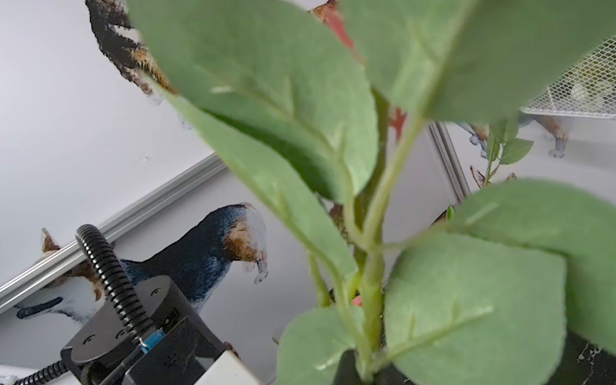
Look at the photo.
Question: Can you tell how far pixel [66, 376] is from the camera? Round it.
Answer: 35 centimeters

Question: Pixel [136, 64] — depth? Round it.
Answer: 70 centimeters

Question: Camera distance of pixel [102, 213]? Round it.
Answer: 74 centimeters

